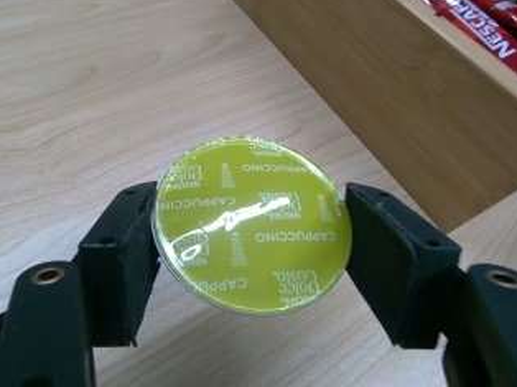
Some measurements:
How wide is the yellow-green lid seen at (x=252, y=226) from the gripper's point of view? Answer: 46 mm.
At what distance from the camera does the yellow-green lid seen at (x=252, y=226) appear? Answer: 80 mm.
